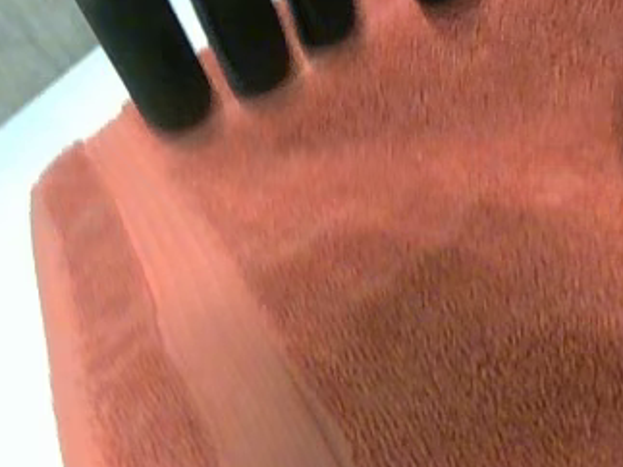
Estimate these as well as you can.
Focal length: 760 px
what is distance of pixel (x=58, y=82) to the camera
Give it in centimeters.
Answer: 65.5 centimeters
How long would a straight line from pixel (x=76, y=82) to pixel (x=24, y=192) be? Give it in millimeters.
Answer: 166 millimeters
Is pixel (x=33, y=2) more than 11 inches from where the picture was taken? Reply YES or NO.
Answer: YES
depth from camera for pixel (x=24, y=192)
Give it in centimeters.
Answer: 48.9 centimeters
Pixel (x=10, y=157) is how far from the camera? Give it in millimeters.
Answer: 561 millimeters
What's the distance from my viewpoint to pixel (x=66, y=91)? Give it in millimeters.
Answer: 621 millimeters
